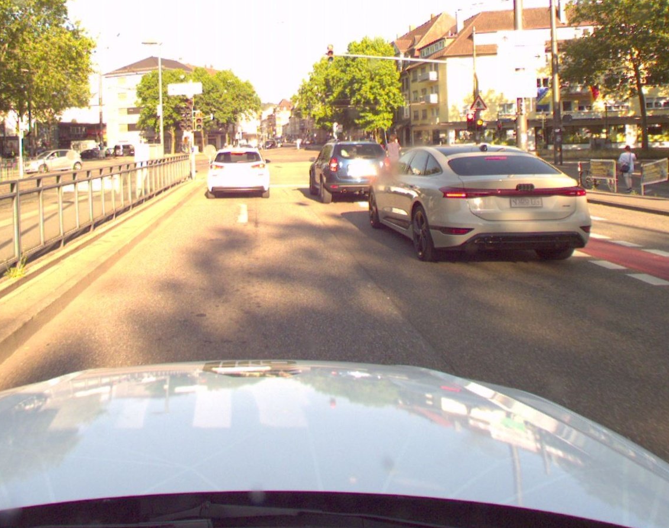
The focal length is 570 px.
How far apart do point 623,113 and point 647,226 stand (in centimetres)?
6257

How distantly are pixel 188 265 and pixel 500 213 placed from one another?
12.5ft

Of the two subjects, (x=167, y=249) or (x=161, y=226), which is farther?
(x=161, y=226)

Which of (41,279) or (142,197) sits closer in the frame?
(41,279)

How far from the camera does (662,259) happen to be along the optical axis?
8.18 metres

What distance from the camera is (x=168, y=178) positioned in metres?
16.6

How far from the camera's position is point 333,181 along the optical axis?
47.2 feet

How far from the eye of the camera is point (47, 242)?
664 centimetres

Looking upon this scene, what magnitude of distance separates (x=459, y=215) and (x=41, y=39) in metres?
50.1

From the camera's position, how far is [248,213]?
1272 centimetres

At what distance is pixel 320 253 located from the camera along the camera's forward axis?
8.07 m

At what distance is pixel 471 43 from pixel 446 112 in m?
8.37

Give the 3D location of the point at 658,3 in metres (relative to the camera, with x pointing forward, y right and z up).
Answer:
(41.22, 22.20, 17.94)

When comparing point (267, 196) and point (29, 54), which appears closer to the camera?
point (267, 196)

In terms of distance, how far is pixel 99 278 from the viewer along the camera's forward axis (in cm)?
647

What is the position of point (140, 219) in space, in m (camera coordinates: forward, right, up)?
(10.65, -3.76, 0.80)

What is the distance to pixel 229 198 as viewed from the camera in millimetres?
16081

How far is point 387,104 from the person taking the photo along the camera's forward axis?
2956 inches

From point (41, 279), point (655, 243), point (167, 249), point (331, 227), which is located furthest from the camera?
point (331, 227)

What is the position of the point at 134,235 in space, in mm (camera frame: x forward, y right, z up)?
(8826, -3203, 408)

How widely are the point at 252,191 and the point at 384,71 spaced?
194 ft

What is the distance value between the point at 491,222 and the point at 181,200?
31.1 feet

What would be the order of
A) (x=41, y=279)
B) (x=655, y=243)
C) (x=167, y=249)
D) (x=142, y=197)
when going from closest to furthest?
(x=41, y=279)
(x=167, y=249)
(x=655, y=243)
(x=142, y=197)
